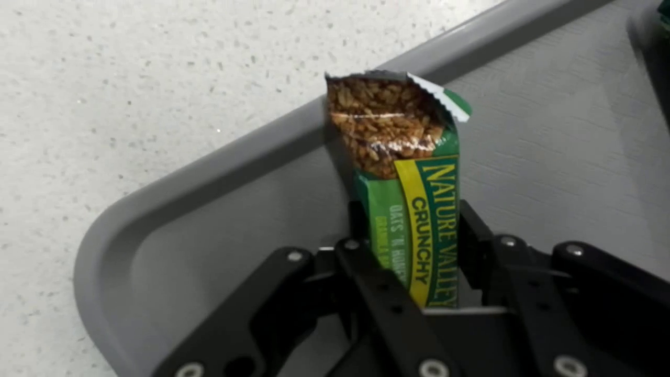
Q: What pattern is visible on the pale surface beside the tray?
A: Small scattered speckles.
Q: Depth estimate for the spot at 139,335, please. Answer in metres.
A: 0.200
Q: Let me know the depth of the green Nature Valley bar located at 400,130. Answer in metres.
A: 0.140
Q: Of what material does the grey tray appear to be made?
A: The grey tray appears to be made of plastic.
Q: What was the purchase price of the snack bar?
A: The photo cannot show that.
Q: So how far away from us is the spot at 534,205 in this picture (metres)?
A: 0.184
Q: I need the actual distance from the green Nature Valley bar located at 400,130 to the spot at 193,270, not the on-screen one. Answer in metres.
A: 0.130
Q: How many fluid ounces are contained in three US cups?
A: Three US cups contain 24 US fluid ounces.
